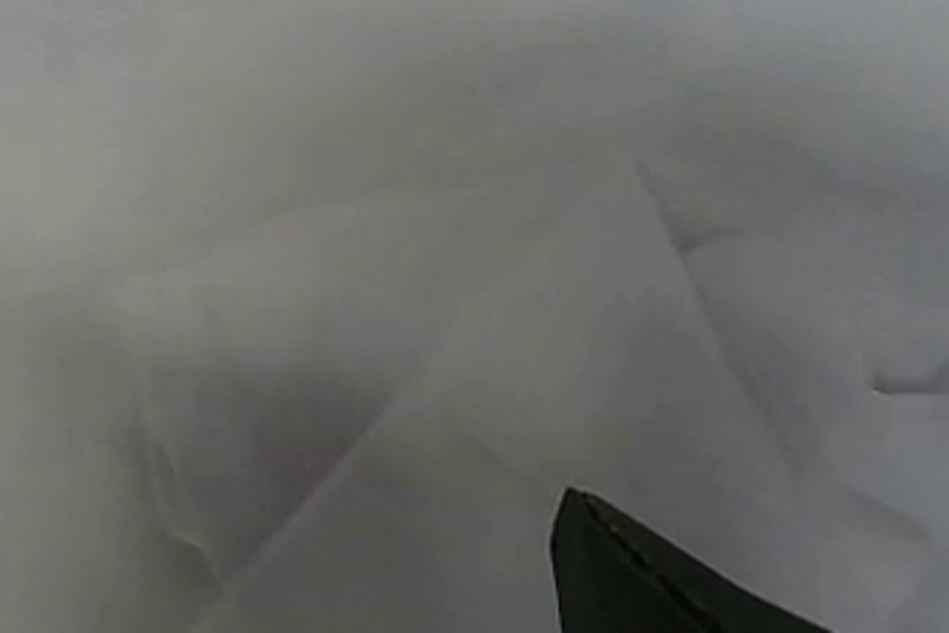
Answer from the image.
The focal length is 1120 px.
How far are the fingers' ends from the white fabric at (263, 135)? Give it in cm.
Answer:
5.9 cm
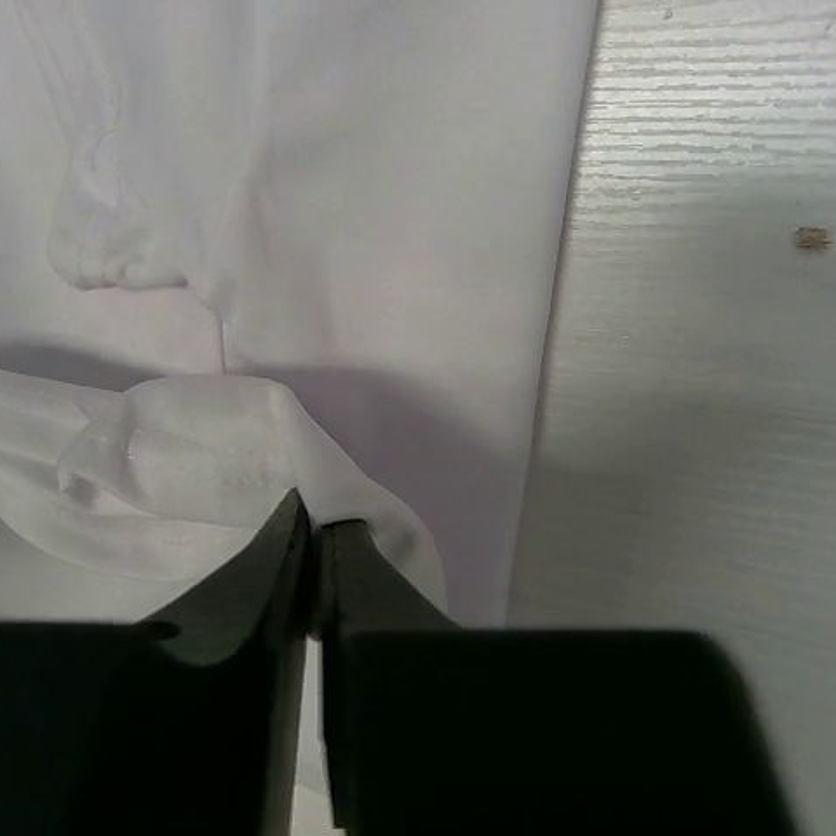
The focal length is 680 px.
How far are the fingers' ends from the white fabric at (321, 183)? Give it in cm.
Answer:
8.8 cm
